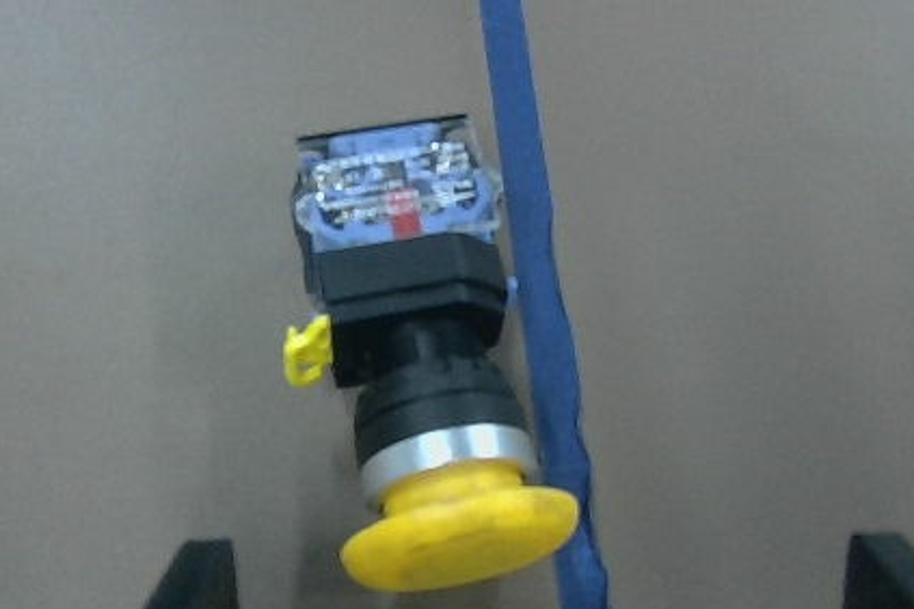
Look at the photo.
### Actual length of the round yellow cap near (463,523), please.
Options: 2.2 in | 1.4 in
1.4 in

### What's the distance to the round yellow cap near (463,523) from the camera position?
Options: 12.1 in | 5.8 in
5.8 in

